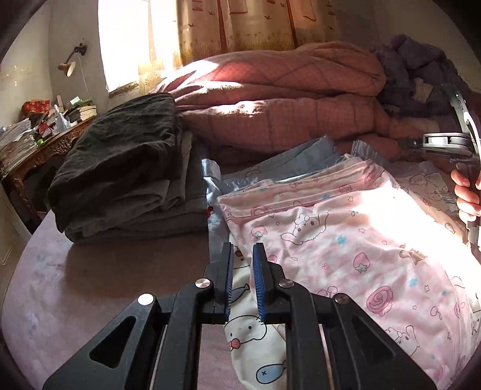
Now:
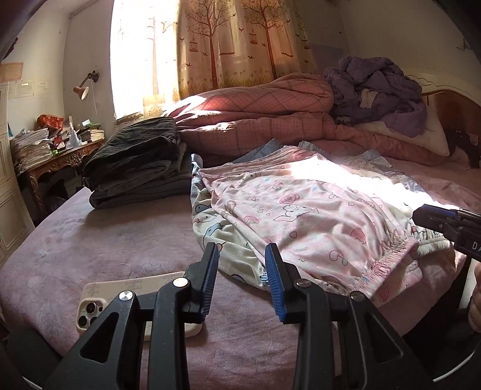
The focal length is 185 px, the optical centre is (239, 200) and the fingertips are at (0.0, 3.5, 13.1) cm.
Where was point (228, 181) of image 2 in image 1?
[272, 226]
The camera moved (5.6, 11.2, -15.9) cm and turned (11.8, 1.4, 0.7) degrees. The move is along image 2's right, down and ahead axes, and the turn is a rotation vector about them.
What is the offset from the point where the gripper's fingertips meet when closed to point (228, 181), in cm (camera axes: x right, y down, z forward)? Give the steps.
In image 1: (272, 226)
Lens distortion: small
With the camera's turn undone = (272, 226) rotated by (-11.8, -1.4, -0.7) degrees = (270, 266)
Parallax in y = 266 - 181 = 85 px
Pixels from centre = 266 - 200 = 66 px
Depth = (focal length × move down - pixels from centre × move ahead) / parallax = (185 × 11.2 - 66 × (-15.9)) / 85 = (2072 - (-1049.4)) / 85 = 3121.4 / 85 = 36.7 cm
Right of the camera = (x - centre x) × depth / focal length = (228 - 239) × 36.7 / 185 = -2.2 cm
Down from the camera = (y - centre y) × depth / focal length = (181 - 200) × 36.7 / 185 = -3.8 cm
From the fingertips = (right, down, depth) - fingertips = (-2.2, -3.8, 36.7) - (0.0, 3.5, 13.1) = (-2.2, -7.3, 23.6) cm
Would the fingertips close on that exact spot? no
